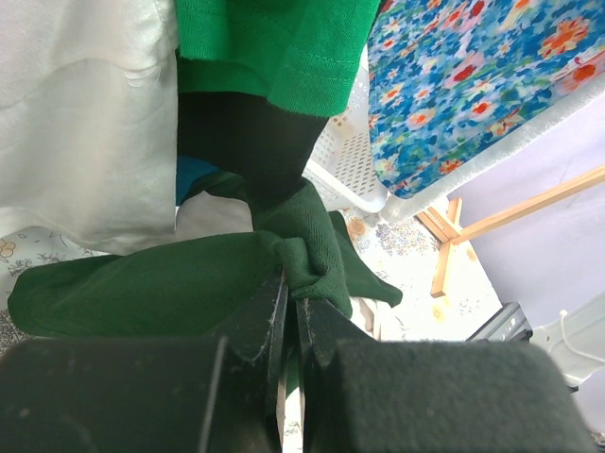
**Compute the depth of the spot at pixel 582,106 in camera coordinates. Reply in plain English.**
Measured from the camera, the spot at pixel 582,106 is 0.363 m away.

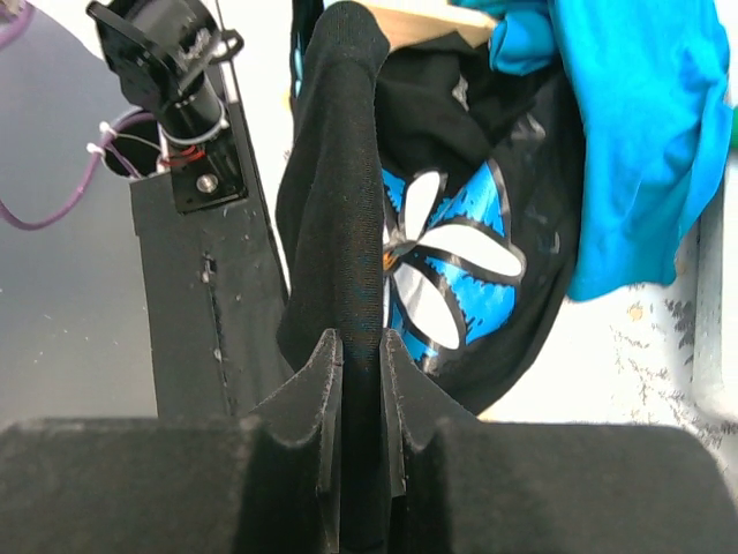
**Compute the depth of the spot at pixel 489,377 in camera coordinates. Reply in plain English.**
Measured from the camera, the spot at pixel 489,377 is 0.321 m away.

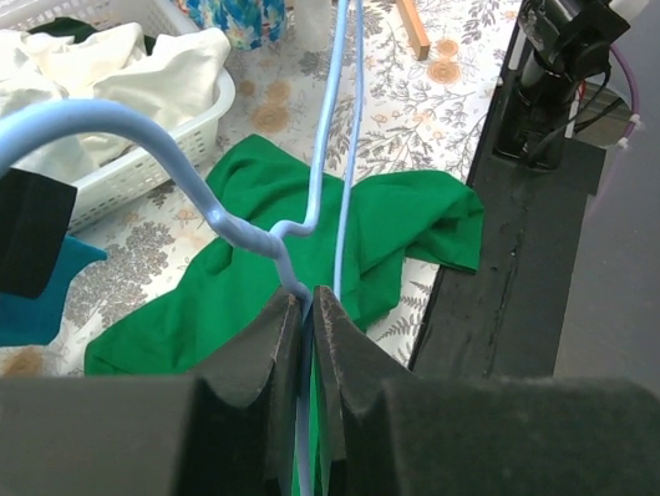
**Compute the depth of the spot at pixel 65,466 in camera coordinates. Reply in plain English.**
Measured from the camera, the spot at pixel 65,466 is 0.030 m away.

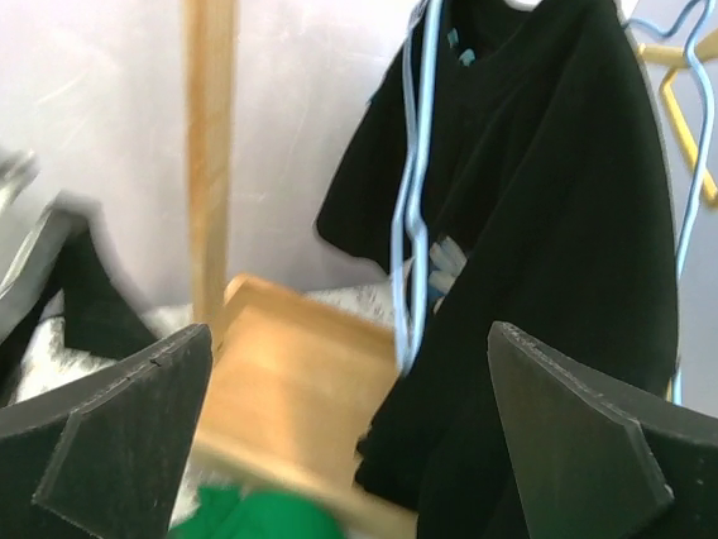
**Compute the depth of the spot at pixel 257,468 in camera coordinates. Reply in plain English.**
Measured from the camera, the spot at pixel 257,468 is 0.480 m away.

